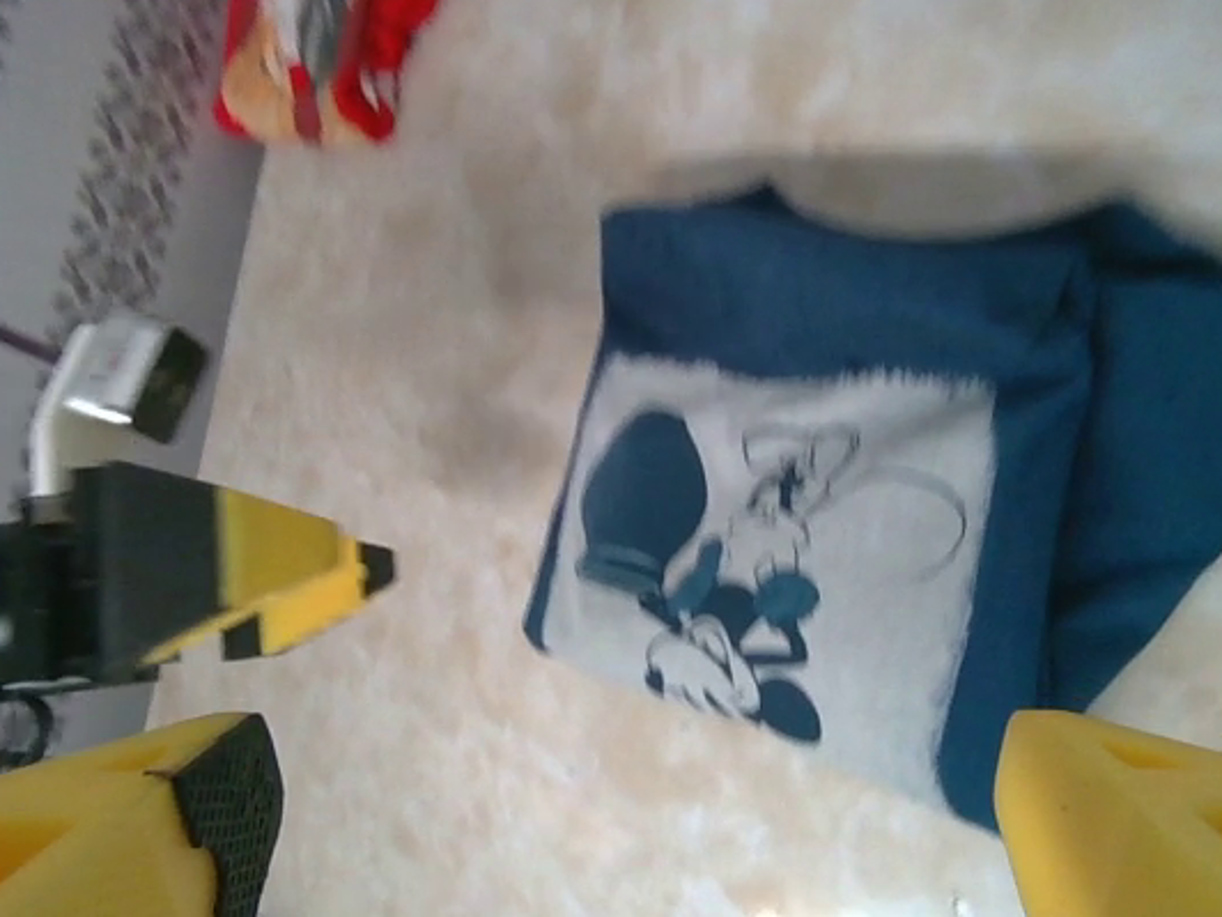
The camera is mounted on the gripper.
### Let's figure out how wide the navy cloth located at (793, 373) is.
23.5 centimeters

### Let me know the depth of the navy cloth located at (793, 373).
33.7 centimeters

